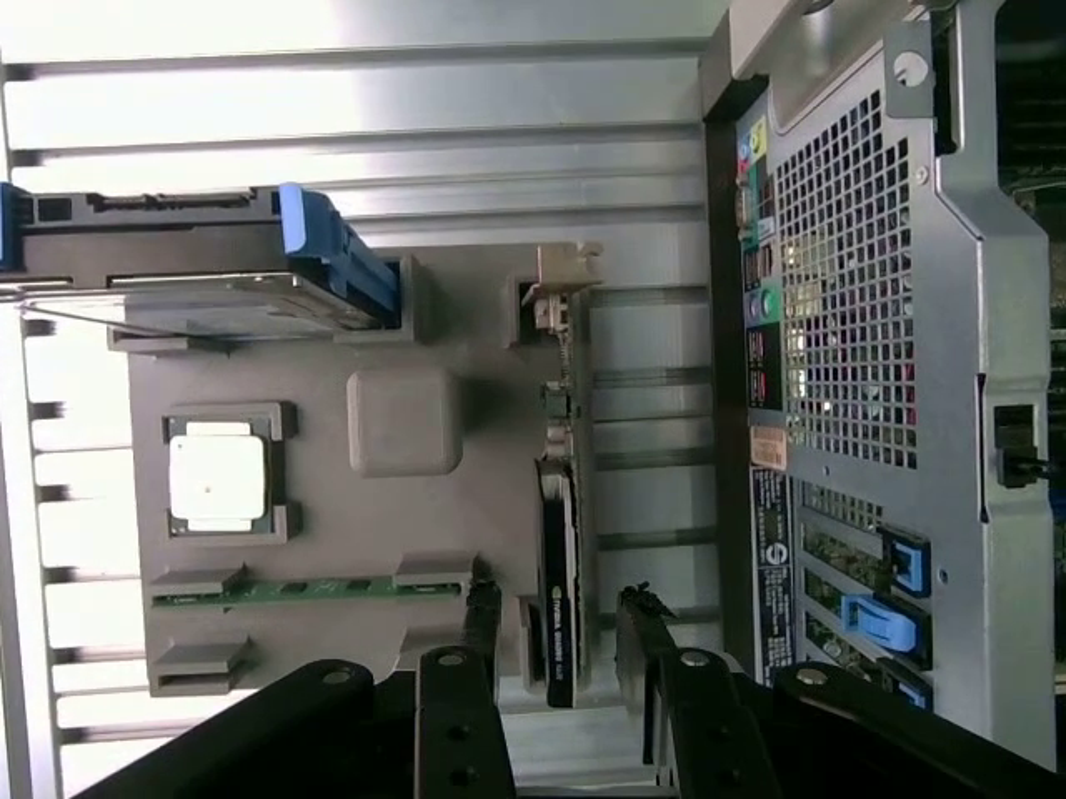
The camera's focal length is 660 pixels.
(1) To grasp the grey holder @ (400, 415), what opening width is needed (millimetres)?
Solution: 30 millimetres
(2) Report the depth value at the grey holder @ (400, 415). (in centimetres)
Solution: 17.2 centimetres
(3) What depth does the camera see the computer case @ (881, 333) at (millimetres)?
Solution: 195 millimetres
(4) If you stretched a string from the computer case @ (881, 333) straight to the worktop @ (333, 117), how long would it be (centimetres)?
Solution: 26.0 centimetres
